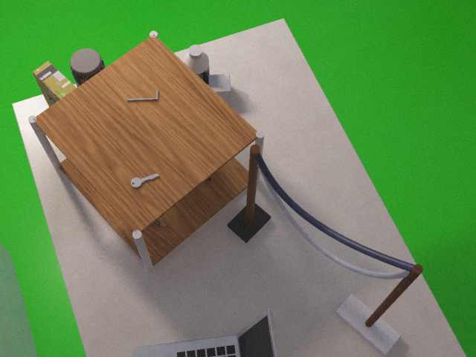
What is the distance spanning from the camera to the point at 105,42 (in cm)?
255.5

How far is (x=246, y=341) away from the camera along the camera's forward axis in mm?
1177

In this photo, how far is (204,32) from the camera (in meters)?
2.58

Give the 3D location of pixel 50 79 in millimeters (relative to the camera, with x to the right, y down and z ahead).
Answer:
(-377, -199, 1288)

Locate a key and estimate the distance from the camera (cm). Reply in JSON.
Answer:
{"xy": [140, 181], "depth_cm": 115.5}

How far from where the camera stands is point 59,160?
1.40 metres

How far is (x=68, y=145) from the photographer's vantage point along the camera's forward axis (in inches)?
46.76

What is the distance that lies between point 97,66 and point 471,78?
167.5 cm

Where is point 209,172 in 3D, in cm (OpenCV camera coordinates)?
(-5.2, -1.2, 116.8)

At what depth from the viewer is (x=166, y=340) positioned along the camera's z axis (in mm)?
1239

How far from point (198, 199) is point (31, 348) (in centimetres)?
96.1

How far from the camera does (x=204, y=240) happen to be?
1.33m

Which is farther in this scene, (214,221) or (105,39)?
(105,39)

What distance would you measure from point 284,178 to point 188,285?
1.026 feet

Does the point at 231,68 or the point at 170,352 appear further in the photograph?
the point at 231,68

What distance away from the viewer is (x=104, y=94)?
123.6 centimetres

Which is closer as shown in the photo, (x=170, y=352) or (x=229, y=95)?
(x=170, y=352)

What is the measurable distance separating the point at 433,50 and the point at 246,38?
127.9cm
